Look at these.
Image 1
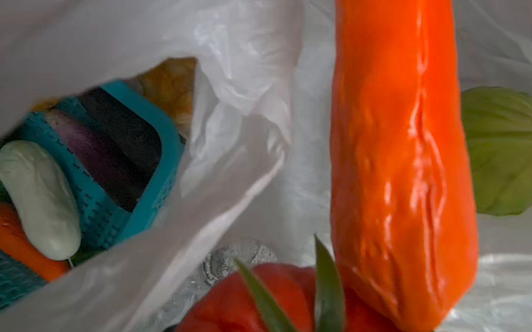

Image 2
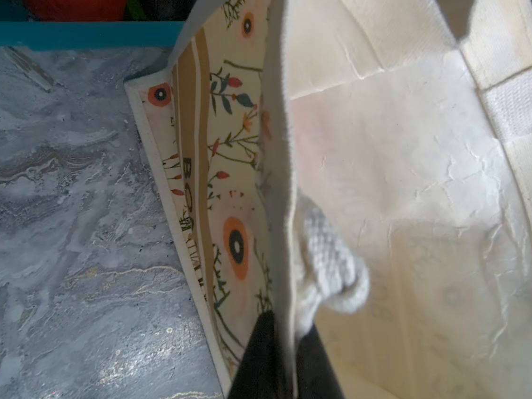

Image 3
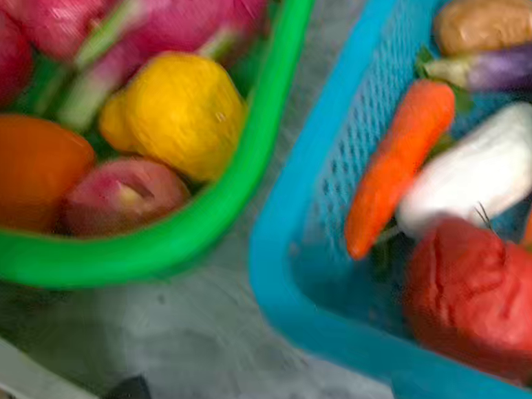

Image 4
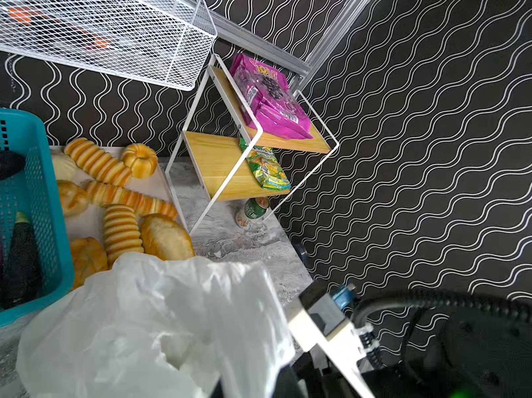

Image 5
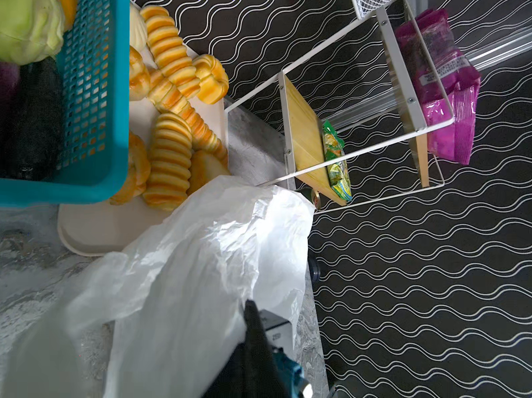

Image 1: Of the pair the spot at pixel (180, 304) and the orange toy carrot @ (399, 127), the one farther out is the spot at pixel (180, 304).
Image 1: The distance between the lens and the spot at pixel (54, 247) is fourteen inches.
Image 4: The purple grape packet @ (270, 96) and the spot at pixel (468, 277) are twenty-three inches apart.
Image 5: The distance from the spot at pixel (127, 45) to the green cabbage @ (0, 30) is four inches.
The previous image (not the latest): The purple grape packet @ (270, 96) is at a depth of fifteen inches.
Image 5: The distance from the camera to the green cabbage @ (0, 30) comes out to five inches.
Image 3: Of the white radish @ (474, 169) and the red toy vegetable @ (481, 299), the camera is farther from the white radish.
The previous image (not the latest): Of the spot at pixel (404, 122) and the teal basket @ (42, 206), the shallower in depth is the teal basket @ (42, 206).
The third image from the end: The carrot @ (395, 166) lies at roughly nine inches from the camera.
